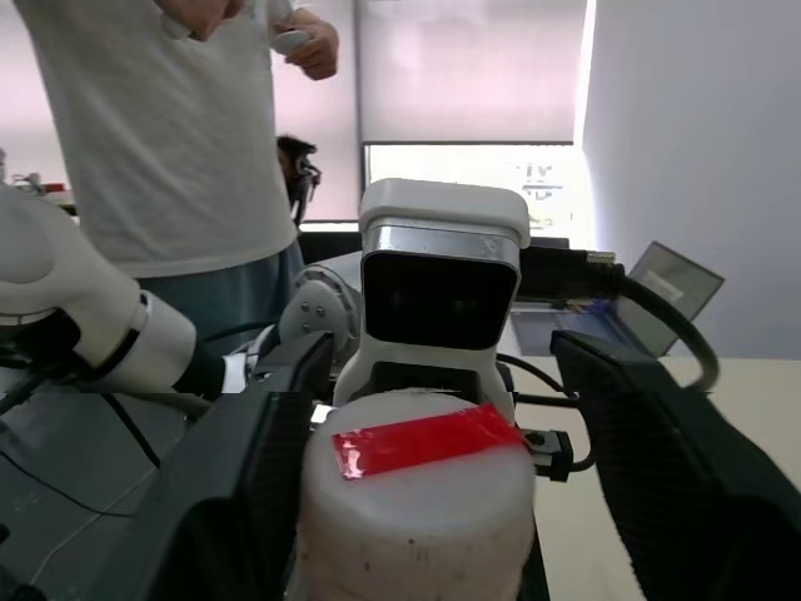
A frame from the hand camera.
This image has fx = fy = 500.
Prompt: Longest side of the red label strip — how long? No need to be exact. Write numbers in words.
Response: thirty-two millimetres

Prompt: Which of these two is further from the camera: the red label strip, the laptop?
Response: the laptop

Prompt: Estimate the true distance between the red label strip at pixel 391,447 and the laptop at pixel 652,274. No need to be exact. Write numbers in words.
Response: one thousand one hundred forty-six millimetres

